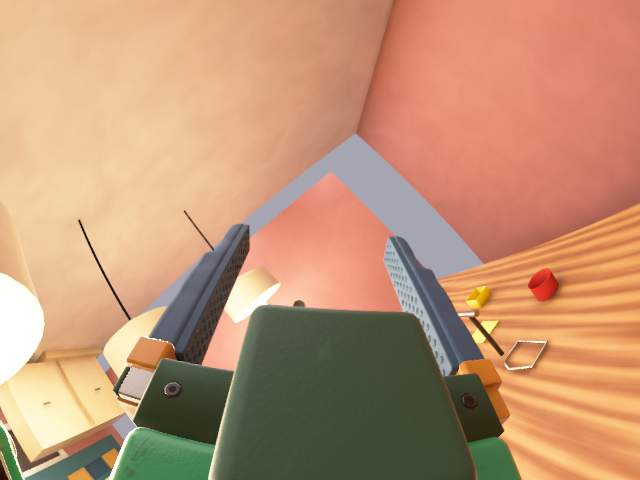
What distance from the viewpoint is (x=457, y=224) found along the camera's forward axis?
10.670ft

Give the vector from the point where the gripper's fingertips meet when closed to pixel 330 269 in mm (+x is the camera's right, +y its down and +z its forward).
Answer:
(110, 305, 2806)

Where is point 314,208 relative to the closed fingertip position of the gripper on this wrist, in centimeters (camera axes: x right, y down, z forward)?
(-5.9, -34.7, 296.6)

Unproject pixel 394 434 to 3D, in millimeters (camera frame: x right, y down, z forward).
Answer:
(9, 23, 28)

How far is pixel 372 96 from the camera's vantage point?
2858 millimetres

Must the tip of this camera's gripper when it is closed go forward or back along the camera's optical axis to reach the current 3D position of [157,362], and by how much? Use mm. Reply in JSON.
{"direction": "back", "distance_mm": 104}

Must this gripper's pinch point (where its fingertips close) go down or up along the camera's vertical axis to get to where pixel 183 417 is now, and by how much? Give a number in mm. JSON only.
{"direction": "down", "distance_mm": 34}

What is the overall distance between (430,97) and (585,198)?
160.7cm

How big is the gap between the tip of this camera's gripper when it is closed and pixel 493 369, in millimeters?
118

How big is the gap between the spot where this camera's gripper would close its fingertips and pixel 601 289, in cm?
78.7

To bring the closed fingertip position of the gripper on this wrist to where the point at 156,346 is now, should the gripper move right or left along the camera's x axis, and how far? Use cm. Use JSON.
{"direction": "left", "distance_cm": 4.6}

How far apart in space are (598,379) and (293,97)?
2.337 meters

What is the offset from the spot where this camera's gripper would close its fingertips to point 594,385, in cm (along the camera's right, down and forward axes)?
(52.2, 27.4, 14.6)

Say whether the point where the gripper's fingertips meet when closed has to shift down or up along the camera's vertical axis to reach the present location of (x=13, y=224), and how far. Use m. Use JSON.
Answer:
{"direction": "up", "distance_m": 0.029}

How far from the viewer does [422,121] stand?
2.565 metres

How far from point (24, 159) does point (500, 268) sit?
2252mm

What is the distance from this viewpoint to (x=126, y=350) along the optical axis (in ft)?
3.100

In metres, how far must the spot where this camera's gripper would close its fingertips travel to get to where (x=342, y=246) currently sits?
2.886

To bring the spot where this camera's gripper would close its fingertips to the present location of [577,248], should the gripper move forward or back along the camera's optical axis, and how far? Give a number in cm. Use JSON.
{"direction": "forward", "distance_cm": 52.4}

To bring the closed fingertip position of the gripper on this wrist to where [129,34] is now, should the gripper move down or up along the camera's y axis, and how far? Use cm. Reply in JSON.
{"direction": "up", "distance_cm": 83.9}
